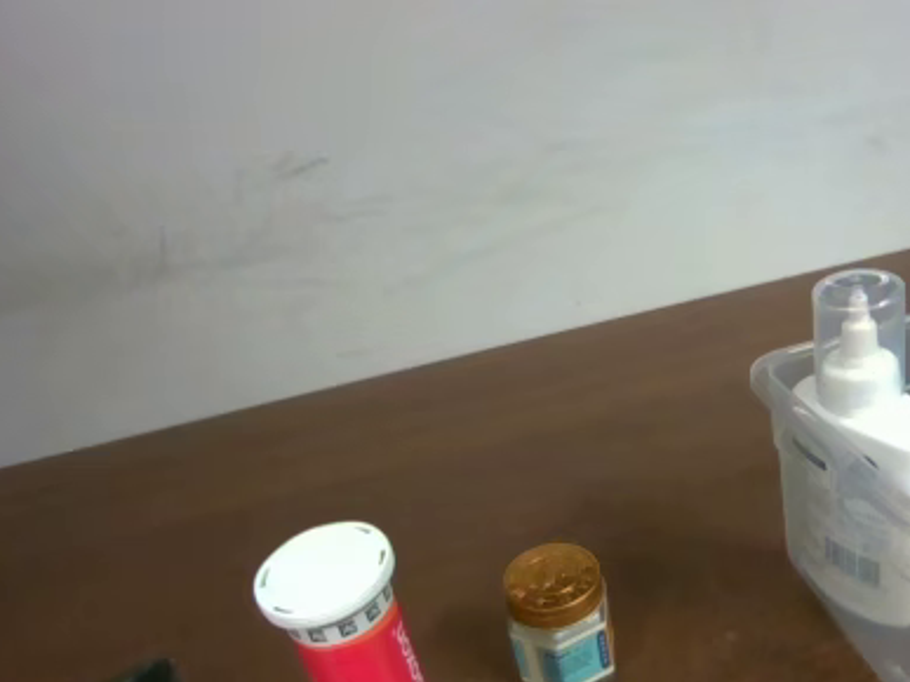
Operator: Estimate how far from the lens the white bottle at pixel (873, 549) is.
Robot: Depth: 26.3 cm.
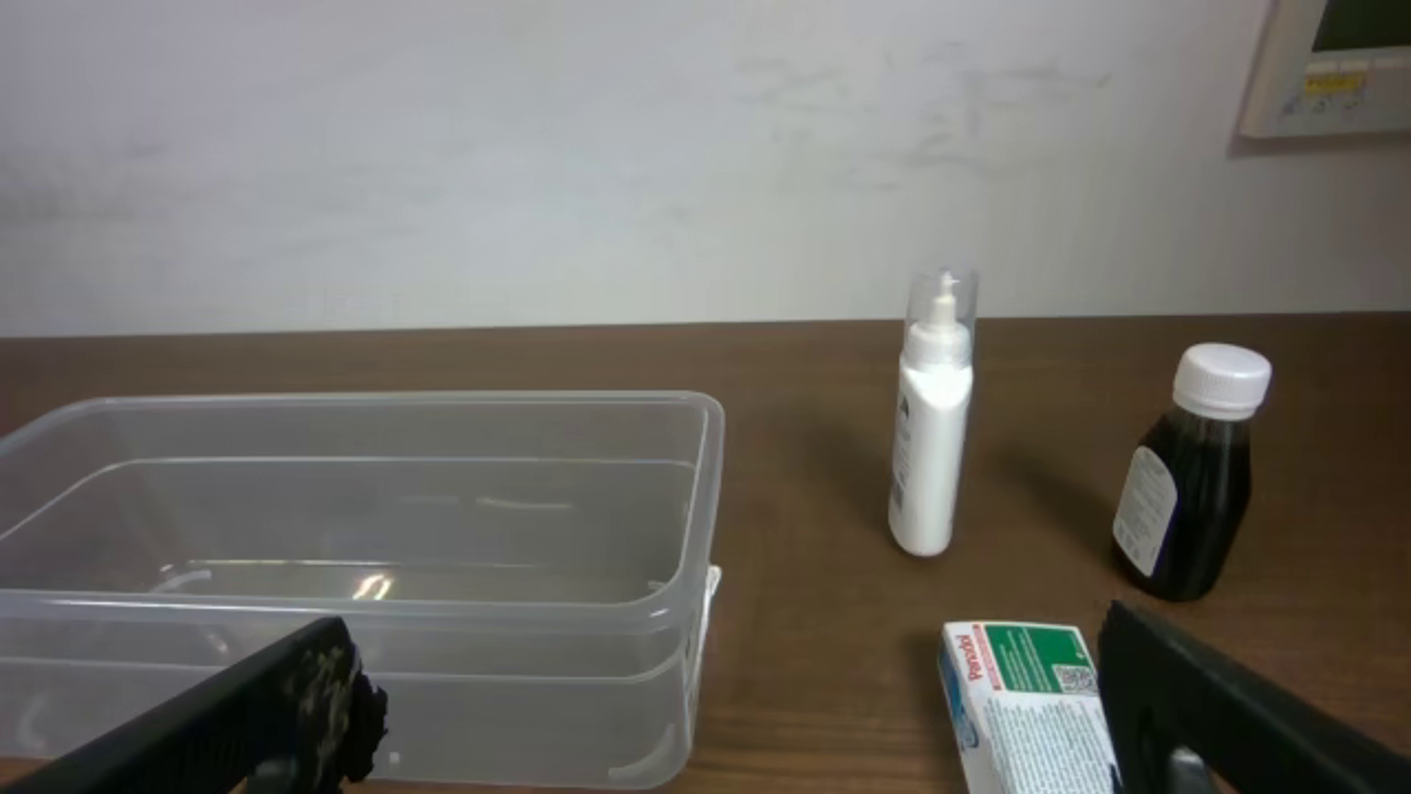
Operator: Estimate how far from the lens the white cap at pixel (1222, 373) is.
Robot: Depth: 27.4 cm.
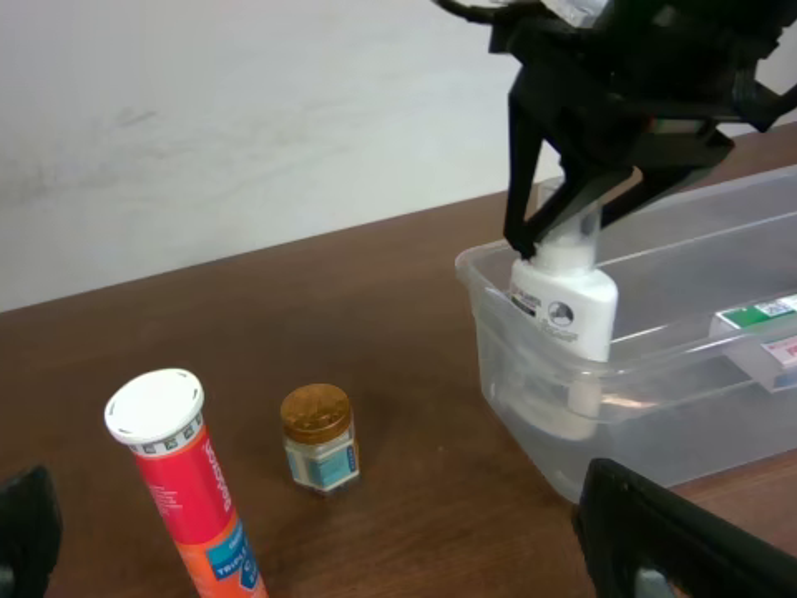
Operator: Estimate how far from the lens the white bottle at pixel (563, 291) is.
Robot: Depth: 25.3 cm.
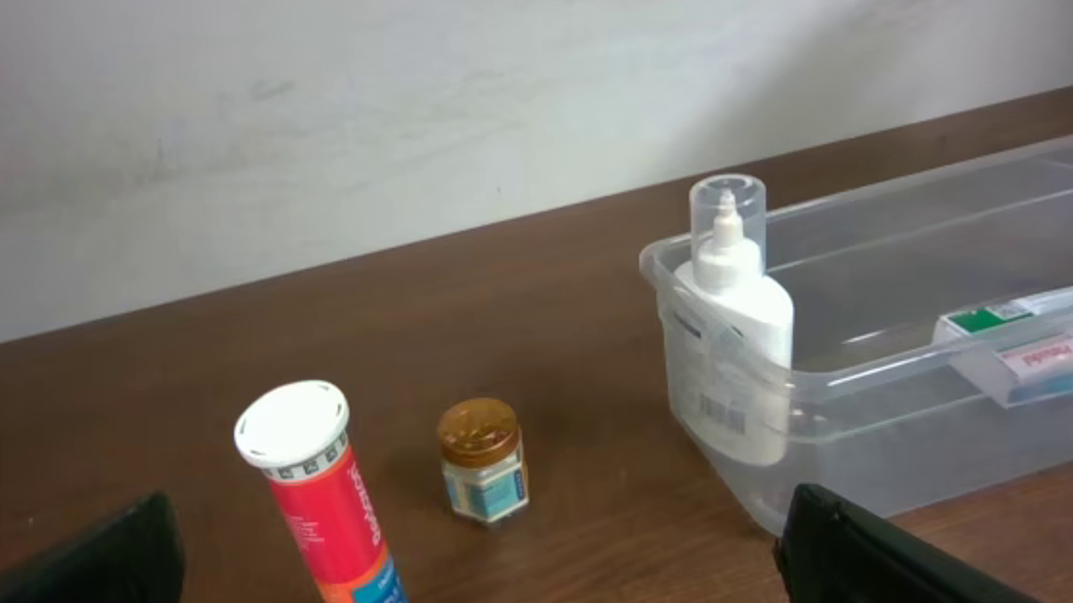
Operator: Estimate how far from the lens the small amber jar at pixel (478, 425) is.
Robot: Depth: 29.3 cm.
